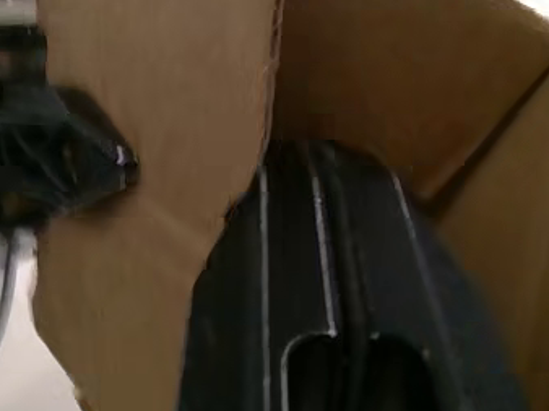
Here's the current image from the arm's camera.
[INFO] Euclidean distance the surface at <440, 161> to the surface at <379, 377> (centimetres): 4.9
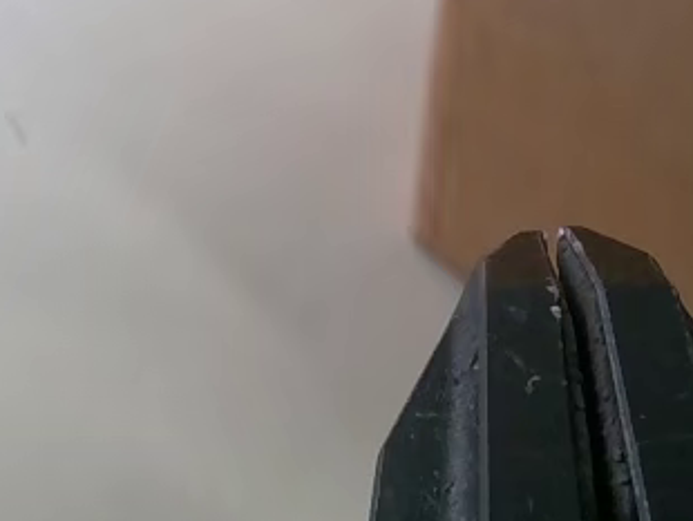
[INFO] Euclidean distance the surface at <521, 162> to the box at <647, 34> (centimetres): 2.9
